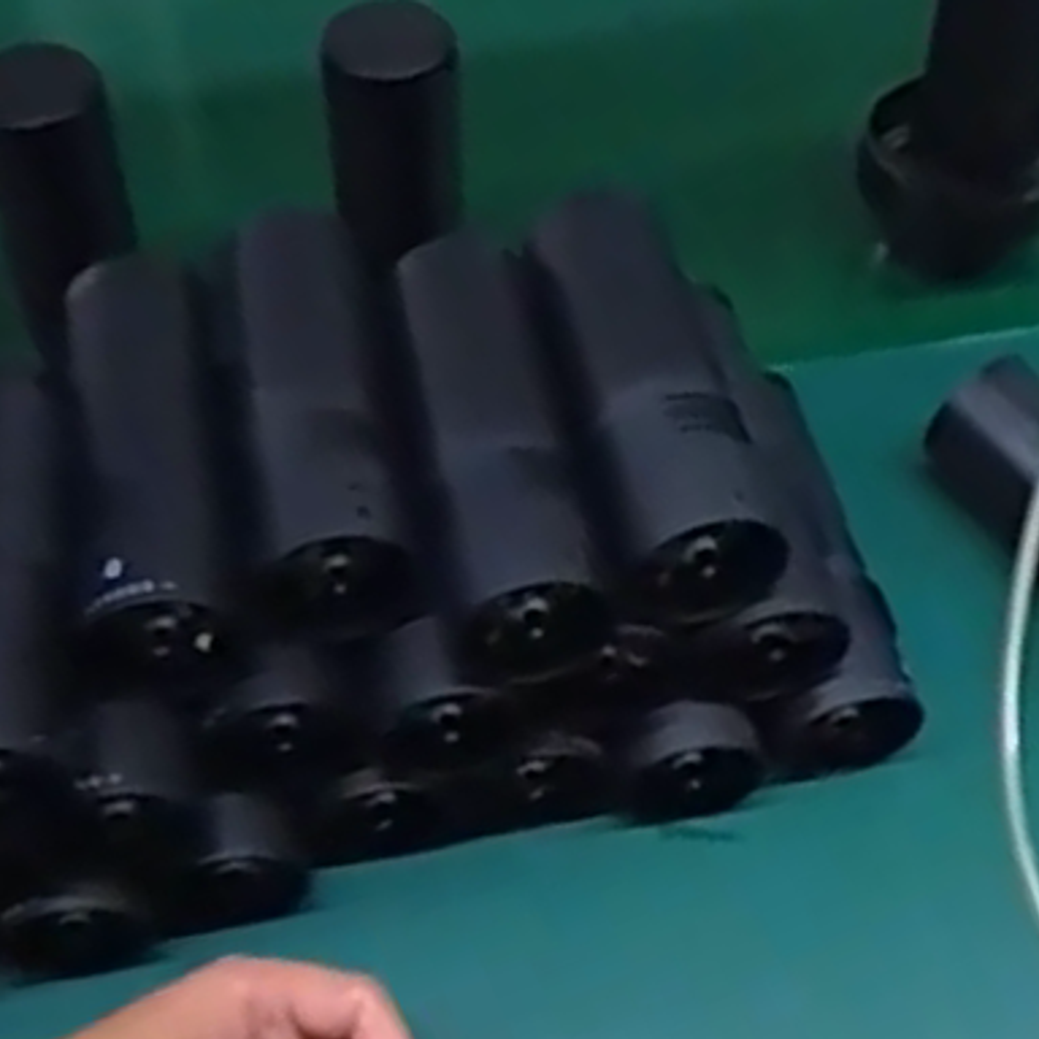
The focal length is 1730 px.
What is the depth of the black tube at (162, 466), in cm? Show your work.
Edge pixels: (109, 259), (162, 681)
Physical size: about 14.6 cm
Size in the image = sqrt((162 - 109)^2 + (681 - 259)^2) = 425 px
Depth = focal length * physical size / size in the image = 1730 * 14.6 / 425 = 59.4 cm
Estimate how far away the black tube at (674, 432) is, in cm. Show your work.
Edge pixels: (585, 194), (721, 610)
Physical size: about 15.4 cm
Size in the image = sqrt((721 - 585)^2 + (610 - 194)^2) = 438 px
Depth = focal length * physical size / size in the image = 1730 * 15.4 / 438 = 60.8 cm
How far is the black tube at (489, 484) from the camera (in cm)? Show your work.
Edge pixels: (460, 232), (543, 681)
Physical size: about 15.7 cm
Size in the image = sqrt((543 - 460)^2 + (681 - 232)^2) = 457 px
Depth = focal length * physical size / size in the image = 1730 * 15.7 / 457 = 59.4 cm
